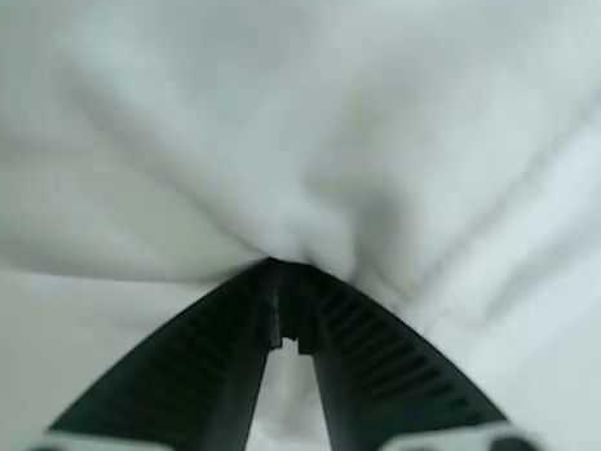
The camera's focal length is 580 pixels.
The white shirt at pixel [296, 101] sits 0.109 metres from the camera.
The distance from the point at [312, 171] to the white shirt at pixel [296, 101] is 0.015 metres.
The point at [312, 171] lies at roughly 0.116 metres from the camera.
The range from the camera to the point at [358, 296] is 0.115 metres.
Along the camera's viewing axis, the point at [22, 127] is 0.112 metres out.
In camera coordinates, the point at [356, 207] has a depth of 0.118 metres.
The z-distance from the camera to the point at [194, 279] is 0.127 metres.
